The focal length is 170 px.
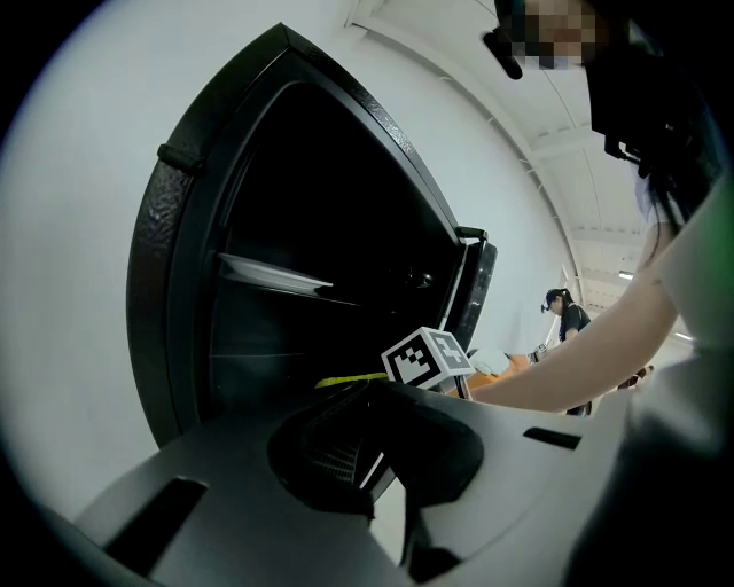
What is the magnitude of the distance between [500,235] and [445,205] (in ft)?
4.801

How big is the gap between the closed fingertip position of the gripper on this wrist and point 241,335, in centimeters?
37.8

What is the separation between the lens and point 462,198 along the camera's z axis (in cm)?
99.3

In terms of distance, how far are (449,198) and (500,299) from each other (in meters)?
1.032

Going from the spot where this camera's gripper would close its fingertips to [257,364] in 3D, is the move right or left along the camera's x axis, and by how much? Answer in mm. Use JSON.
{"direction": "left", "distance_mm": 284}

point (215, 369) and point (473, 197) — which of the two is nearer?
point (215, 369)

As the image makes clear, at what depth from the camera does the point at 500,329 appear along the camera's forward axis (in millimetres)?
1447

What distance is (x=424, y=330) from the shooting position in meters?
0.195

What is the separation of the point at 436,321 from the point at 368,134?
0.289 metres

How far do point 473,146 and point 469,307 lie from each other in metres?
1.481

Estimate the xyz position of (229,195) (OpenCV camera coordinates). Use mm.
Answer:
(-75, -54, 73)

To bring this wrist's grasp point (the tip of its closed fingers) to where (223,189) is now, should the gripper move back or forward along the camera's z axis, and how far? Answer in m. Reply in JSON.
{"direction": "back", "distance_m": 0.053}

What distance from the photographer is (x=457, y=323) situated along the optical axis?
282mm

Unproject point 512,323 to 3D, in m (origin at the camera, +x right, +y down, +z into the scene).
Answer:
(1.547, 0.330, 1.526)

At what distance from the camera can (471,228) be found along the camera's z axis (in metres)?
0.273

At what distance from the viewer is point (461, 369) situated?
0.565 feet

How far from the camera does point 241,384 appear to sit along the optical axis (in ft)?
1.159

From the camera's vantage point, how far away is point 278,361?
411mm

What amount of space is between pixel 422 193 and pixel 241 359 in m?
0.482

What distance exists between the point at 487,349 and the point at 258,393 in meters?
1.779

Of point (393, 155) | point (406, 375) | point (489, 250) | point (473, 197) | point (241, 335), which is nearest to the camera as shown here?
point (393, 155)

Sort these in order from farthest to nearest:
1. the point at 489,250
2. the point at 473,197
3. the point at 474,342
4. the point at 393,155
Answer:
the point at 474,342
the point at 473,197
the point at 489,250
the point at 393,155

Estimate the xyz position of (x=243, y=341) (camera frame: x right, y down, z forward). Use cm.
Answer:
(-28.8, 11.2, 34.6)

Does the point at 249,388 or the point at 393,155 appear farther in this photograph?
the point at 249,388

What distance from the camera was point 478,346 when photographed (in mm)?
1347

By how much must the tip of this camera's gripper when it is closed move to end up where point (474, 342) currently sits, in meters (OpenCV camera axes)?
(0.896, 0.364, 1.195)

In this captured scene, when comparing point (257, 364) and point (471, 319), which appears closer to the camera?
point (471, 319)
